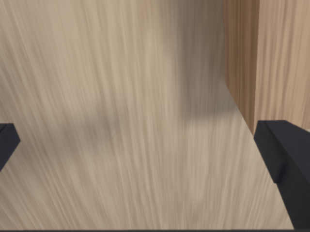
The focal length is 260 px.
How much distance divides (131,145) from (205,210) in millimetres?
152

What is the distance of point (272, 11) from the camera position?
0.133m

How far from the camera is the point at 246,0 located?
0.150 metres

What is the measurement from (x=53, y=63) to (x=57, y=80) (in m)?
0.018

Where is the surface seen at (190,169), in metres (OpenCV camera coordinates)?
(0.042, 0.064, 0.309)

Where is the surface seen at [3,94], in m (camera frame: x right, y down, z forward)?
(-0.143, -0.021, 0.247)

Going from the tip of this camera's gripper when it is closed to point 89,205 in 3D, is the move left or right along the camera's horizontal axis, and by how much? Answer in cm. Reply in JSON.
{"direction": "left", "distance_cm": 7.9}

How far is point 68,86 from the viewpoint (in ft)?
0.798

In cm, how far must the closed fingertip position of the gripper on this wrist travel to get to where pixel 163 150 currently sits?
19.4

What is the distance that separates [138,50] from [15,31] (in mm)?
102

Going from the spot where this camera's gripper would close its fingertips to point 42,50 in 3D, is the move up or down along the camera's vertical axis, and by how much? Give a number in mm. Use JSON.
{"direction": "up", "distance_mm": 62}

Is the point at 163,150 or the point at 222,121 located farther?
the point at 163,150

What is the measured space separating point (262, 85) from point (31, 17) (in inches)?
7.16

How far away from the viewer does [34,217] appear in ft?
1.163

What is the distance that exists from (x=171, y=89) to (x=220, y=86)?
0.154 feet

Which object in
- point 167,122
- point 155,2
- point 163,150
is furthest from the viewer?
point 163,150

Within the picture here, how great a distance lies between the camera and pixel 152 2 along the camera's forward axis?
0.669 feet

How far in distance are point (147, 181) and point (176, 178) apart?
0.036 meters

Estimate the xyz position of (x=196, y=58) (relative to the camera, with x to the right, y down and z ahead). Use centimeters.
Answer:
(3.7, -5.1, 23.0)

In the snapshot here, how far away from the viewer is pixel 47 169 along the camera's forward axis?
30.4 centimetres

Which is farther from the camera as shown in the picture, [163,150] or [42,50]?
[163,150]

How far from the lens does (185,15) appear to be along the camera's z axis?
209 mm

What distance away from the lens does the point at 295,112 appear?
0.168 meters

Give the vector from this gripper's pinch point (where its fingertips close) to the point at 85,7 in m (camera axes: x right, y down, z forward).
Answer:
(-0.047, -0.091, 0.105)

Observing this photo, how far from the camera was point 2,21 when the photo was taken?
20.9 centimetres

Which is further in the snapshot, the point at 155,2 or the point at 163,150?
the point at 163,150

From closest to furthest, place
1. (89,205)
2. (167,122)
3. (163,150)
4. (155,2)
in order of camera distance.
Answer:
(155,2) < (167,122) < (163,150) < (89,205)
